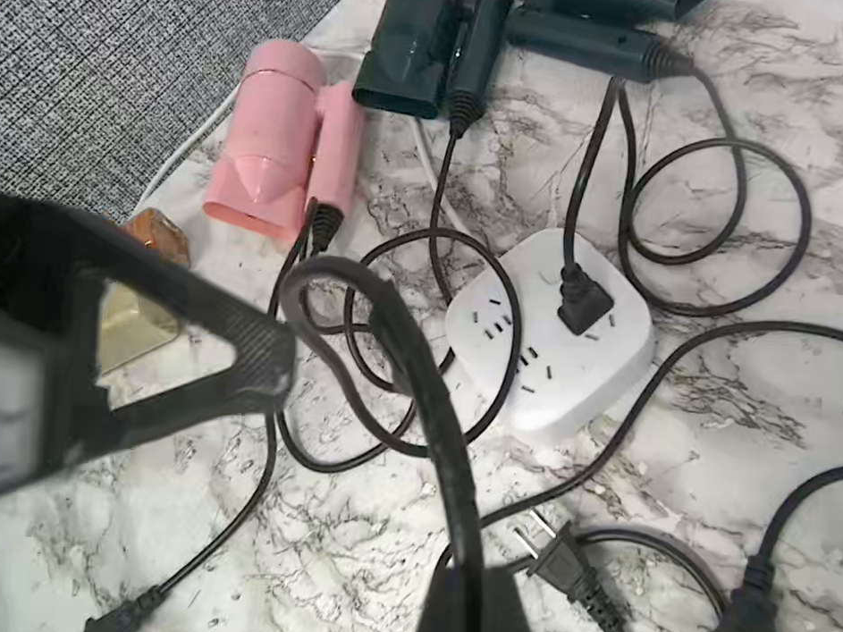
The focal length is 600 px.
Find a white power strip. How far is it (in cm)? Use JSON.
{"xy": [577, 371], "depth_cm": 31.3}
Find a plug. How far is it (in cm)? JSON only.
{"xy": [118, 625], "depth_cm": 34.3}
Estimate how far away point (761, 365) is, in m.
0.32
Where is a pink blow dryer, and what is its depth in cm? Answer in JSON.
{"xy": [290, 152], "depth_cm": 46.1}
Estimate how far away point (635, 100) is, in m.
0.44
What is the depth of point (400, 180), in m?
0.47
